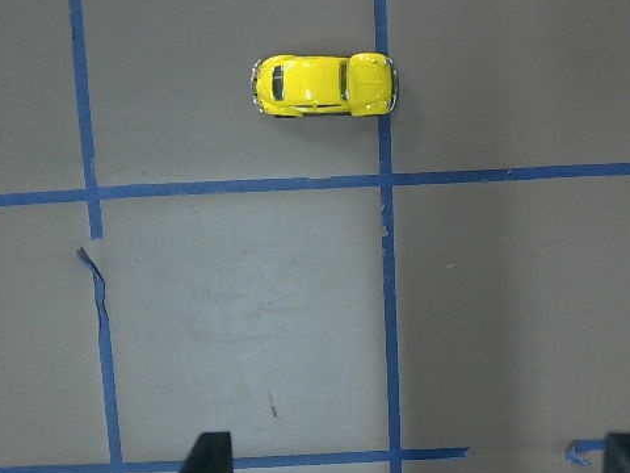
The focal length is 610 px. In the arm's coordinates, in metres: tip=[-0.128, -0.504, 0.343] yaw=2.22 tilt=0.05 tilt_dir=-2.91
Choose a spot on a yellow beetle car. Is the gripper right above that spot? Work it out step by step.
Yellow beetle car: at (290, 84)
Going straight down, the gripper lands at: (375, 269)
Gap right in the picture ~ -0.062 m
Gap up in the picture ~ 0.147 m
Picture right, in the arm's axes = (cos(yaw), sin(yaw)) = (cos(2.22), sin(2.22)) = (-0.605, 0.797)
Picture up, in the arm's axes = (-sin(yaw), cos(yaw)) = (-0.797, -0.605)
Move = gap right * picture right + gap up * picture up = -0.062 * (-0.605, 0.797) + 0.147 * (-0.797, -0.605) = (-0.080, -0.138) m
New position = tip + move = (-0.128, -0.504) + (-0.080, -0.138) = (-0.208, -0.642) m
Length of the move = sqrt((-0.080)**2 + (-0.138)**2) = 0.160 m
Lined up (within 0.02 m)? 0.160 >= 0.02, so no
